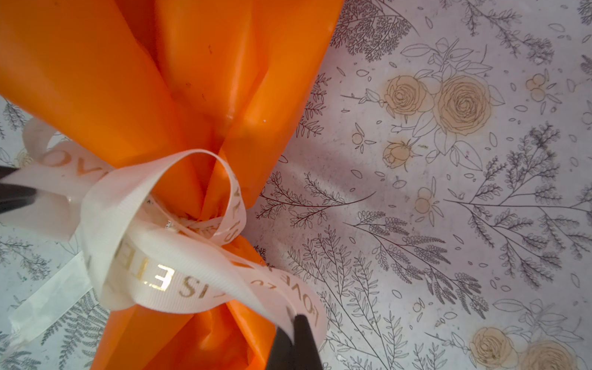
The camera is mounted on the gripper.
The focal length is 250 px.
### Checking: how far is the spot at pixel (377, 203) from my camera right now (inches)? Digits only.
7

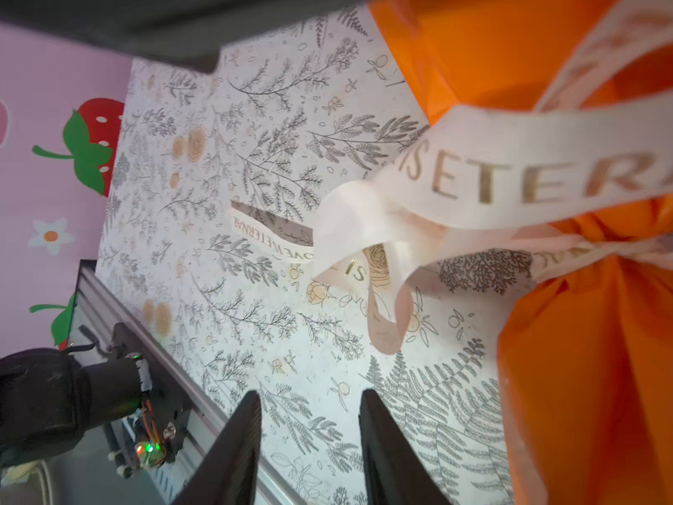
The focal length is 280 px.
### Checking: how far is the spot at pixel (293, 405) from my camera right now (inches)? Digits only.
9

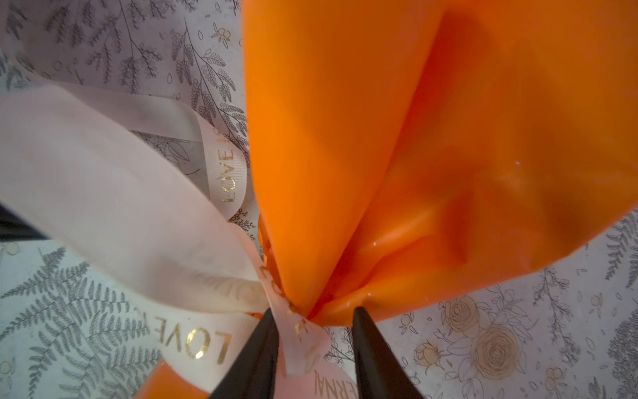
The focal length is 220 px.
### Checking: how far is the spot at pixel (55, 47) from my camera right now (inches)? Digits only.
6

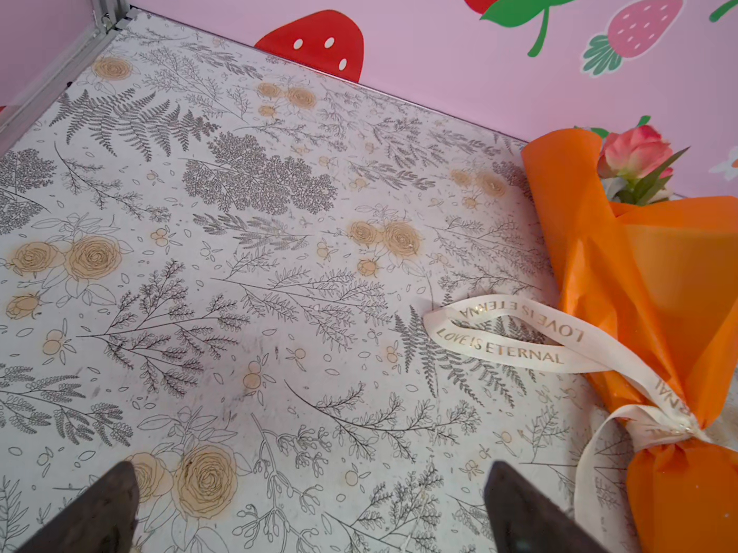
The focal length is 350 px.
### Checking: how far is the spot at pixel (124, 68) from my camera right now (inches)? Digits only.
14

